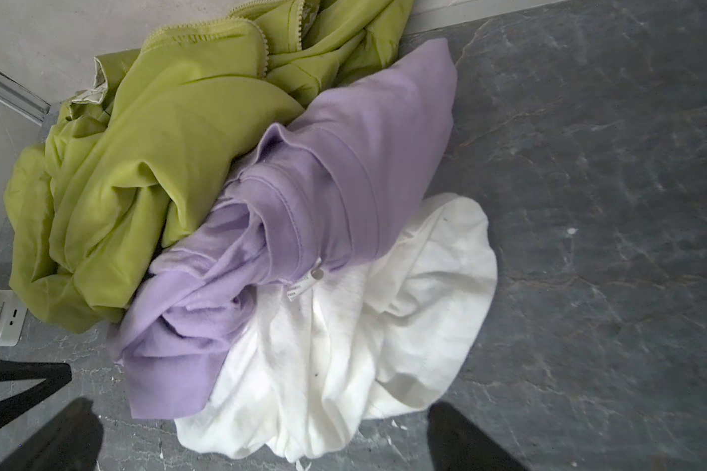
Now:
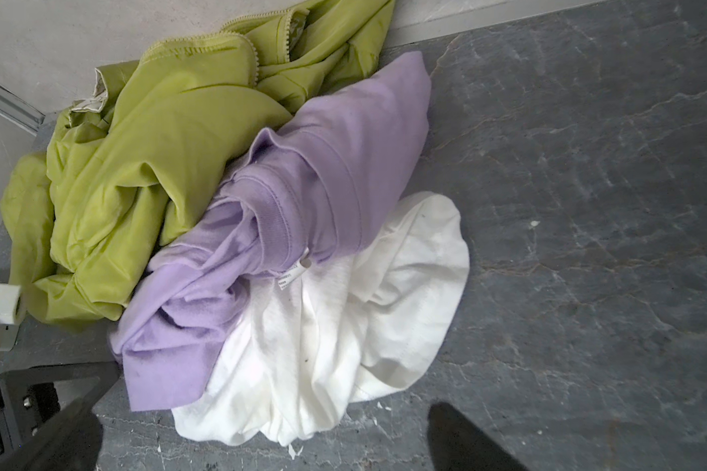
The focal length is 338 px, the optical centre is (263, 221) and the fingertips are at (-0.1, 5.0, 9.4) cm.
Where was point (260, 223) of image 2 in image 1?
[268, 230]
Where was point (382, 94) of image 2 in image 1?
[403, 86]
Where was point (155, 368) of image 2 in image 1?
[156, 376]
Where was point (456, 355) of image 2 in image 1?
[480, 374]
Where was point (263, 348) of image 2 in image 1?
[269, 362]
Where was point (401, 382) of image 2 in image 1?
[418, 400]
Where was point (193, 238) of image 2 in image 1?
[196, 244]
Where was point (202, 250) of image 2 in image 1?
[205, 258]
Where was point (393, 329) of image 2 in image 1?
[410, 342]
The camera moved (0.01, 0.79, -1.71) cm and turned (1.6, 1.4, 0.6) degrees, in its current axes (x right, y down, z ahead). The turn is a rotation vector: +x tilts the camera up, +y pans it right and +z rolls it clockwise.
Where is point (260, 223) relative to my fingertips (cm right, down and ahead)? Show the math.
Match in image 1: (268, 230)
Lens distortion: small
Corrected for the turn = (268, 230) rotated by (-1.6, -1.4, -0.6) degrees = (260, 239)
Parallax in y = 239 - 223 = 16 px
Pixels from centre = 239 - 221 = 18 px
Depth = (focal length · move down - pixels from centre · move ahead) / parallax = (338 · 0.79 - 18 · (-1.71)) / 16 = (267.02 - (-30.78)) / 16 = 297.8 / 16 = 18.6 cm
Right of the camera = (x - centre x) · depth / focal length = (260 - 263) · 18.6 / 338 = -0.2 cm
Down from the camera = (y - centre y) · depth / focal length = (223 - 221) · 18.6 / 338 = 0.1 cm
From the fingertips = (right, down, depth) - fingertips = (-0.2, 0.1, 18.6) - (-0.1, 5.0, 9.4) = (-0.1, -4.9, 9.2) cm
Would closing now pinch that exact spot? no
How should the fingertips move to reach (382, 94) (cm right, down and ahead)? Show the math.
Match in image 1: (403, 86)
Lens distortion: small
Corrected for the turn = (403, 86) rotated by (-1.6, -1.4, -0.6) degrees = (391, 97)
Parallax in x = 391 - 382 = 9 px, too small to triangulate
Depth ≈ 23.3 cm
Right of the camera ≈ 8.3 cm
Down from the camera ≈ -8.2 cm
From the fingertips = (right, down, depth) - fingertips = (8.3, -8.2, 23.3) - (-0.1, 5.0, 9.4) = (8.4, -13.2, 13.9) cm
Would closing now pinch that exact spot? no
